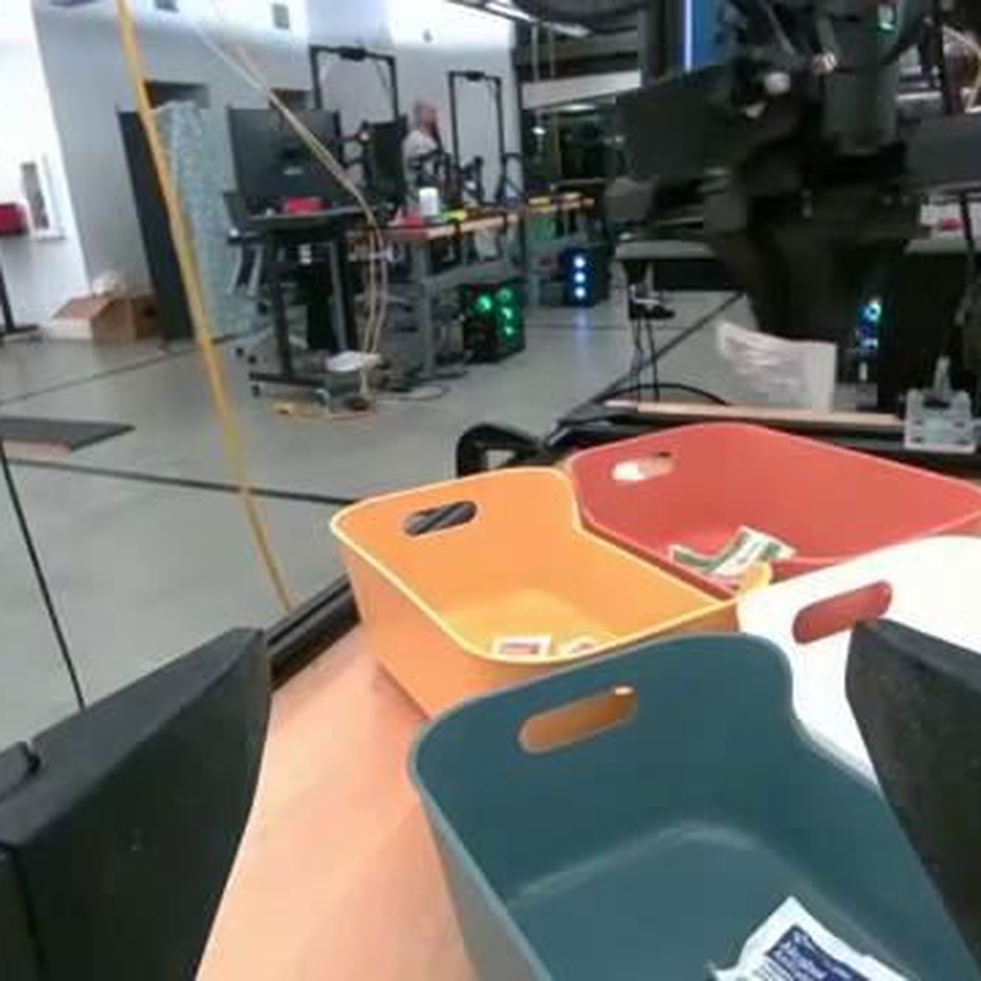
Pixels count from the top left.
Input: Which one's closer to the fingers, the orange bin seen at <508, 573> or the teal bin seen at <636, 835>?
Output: teal bin
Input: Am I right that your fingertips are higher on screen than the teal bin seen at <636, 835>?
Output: yes
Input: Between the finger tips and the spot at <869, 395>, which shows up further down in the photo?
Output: the finger tips
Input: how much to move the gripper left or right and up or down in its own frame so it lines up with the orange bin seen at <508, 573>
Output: right by 0.4 inches, down by 6.8 inches
